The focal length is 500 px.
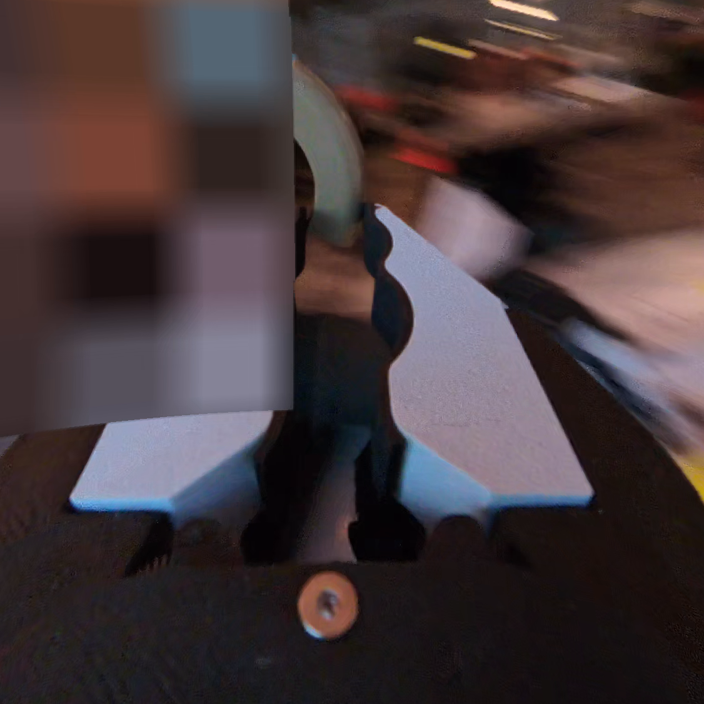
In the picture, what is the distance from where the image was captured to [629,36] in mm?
4425

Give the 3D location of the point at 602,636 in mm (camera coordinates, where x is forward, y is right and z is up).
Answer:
(55, 24, -26)

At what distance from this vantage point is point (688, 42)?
3.857m

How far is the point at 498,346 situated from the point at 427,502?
0.097 ft

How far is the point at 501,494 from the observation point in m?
0.070

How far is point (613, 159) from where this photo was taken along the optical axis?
373.2cm

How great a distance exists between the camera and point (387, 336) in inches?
4.19

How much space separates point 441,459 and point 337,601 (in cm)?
2.3

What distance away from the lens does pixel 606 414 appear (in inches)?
3.12

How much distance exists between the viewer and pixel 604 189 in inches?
126.23

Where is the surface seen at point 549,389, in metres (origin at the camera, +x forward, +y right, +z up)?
(0.082, 0.030, -0.005)

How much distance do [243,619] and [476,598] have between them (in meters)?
0.023

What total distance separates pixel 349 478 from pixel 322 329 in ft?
0.492

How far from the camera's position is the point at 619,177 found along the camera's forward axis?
331.9 cm

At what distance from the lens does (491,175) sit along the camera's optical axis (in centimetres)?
192.4

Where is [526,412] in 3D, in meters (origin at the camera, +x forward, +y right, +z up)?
(0.079, 0.026, -0.008)

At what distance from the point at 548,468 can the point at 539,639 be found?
0.023 meters
